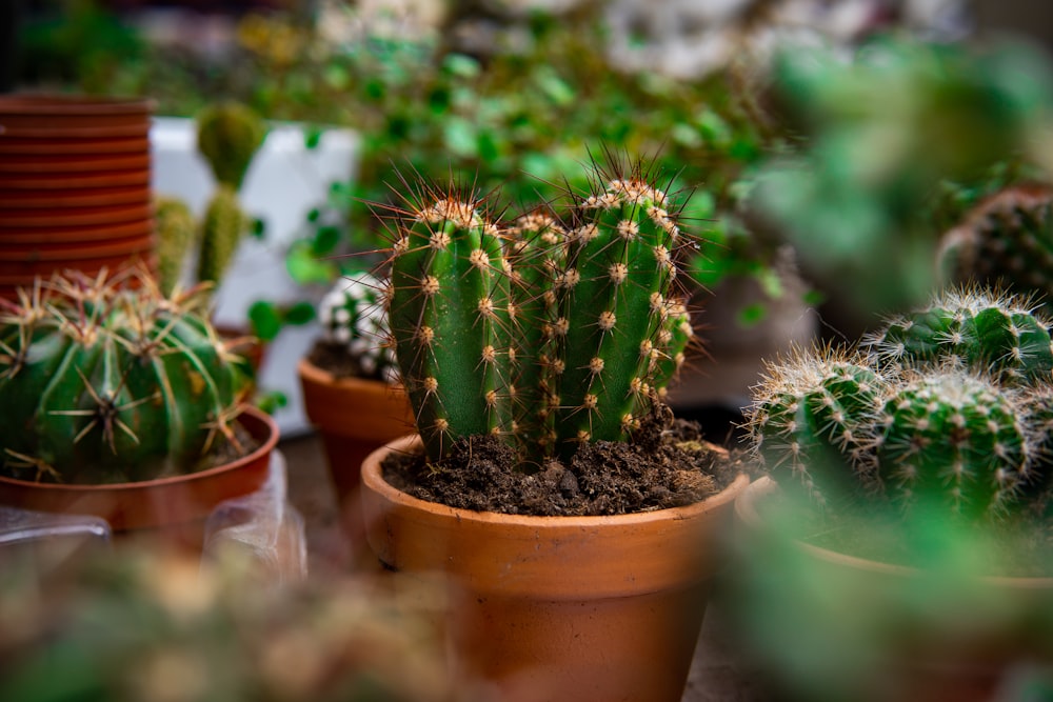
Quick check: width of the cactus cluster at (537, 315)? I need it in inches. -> 2.9 inches.
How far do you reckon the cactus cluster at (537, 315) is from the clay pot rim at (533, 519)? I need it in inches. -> 2.5 inches.
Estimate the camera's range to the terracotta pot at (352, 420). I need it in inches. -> 21.0 inches.
